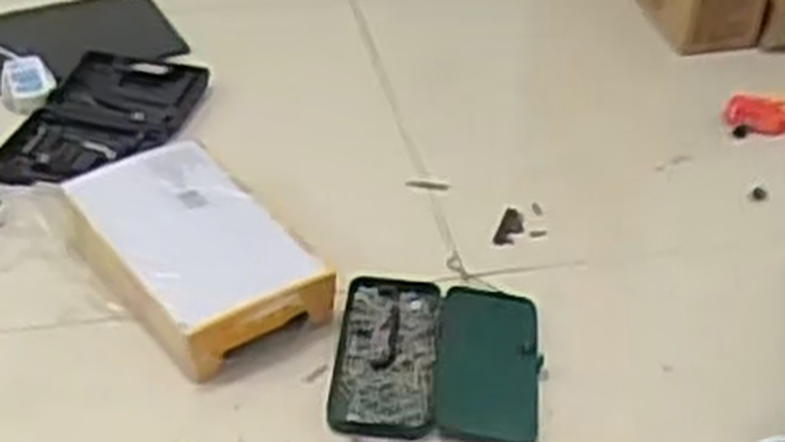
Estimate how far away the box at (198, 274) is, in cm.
146.0
